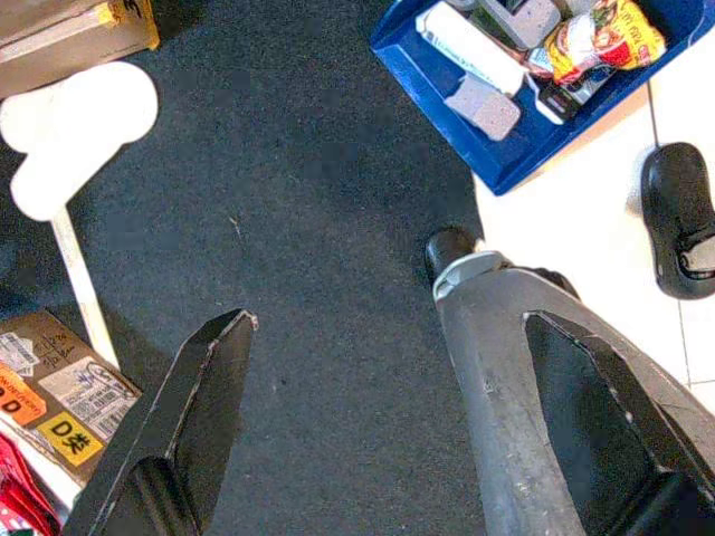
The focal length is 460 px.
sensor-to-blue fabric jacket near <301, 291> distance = no blue fabric jacket in this image
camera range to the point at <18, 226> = 72.2 cm
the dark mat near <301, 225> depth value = 65.0 cm
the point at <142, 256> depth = 69.9 cm
